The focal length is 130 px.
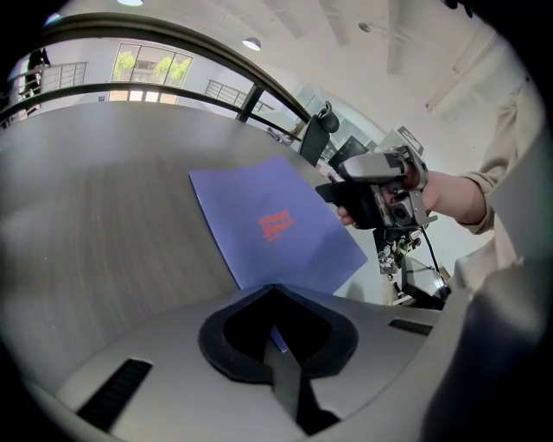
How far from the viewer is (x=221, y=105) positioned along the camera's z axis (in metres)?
0.474

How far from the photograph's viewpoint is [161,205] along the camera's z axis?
0.331 ft

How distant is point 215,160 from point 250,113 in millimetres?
608

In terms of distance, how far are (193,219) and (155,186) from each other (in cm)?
6.0

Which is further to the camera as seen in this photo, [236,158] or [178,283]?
[236,158]

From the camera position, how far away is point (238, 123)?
0.450 metres

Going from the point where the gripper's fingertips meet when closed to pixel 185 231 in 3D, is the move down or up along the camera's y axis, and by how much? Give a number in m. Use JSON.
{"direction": "up", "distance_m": 0.044}

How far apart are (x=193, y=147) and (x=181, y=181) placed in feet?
0.334

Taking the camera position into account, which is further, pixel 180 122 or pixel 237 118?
pixel 237 118

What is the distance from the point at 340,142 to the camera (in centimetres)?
391.0

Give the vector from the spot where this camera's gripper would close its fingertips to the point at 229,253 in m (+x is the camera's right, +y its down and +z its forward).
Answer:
(-0.049, -0.024, 0.004)

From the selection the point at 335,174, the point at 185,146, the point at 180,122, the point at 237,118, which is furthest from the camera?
the point at 335,174

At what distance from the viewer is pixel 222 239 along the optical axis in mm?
118

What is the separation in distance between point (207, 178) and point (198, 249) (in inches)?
3.87

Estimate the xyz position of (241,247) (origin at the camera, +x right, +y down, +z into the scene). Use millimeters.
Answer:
(-32, 25, 124)

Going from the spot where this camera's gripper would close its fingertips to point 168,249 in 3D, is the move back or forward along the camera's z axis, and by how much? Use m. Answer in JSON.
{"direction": "back", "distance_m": 0.025}

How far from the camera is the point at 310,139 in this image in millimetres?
785

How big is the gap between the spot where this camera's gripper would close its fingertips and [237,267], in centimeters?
4.3

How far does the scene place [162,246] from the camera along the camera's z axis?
83mm

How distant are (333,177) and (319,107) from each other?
14.609 feet

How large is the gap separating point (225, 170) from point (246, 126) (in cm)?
46.1

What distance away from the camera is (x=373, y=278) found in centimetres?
25.1

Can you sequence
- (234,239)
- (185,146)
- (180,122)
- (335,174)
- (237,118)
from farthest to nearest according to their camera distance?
1. (335,174)
2. (237,118)
3. (180,122)
4. (185,146)
5. (234,239)

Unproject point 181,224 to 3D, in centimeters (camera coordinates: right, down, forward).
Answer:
(-8.4, 0.2, 10.4)

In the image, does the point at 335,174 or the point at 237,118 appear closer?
the point at 237,118

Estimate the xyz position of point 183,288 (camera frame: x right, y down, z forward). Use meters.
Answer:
(-0.064, 0.048, 0.076)

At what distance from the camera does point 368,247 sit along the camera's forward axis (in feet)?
1.152
